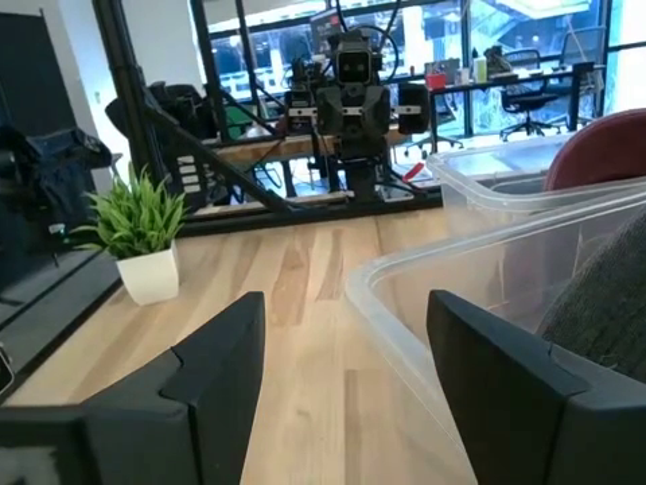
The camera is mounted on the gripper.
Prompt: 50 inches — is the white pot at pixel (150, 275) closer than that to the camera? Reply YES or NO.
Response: YES

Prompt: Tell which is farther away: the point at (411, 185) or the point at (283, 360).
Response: the point at (411, 185)

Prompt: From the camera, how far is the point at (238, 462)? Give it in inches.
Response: 3.2 inches

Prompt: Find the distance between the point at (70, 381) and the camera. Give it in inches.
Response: 16.3 inches

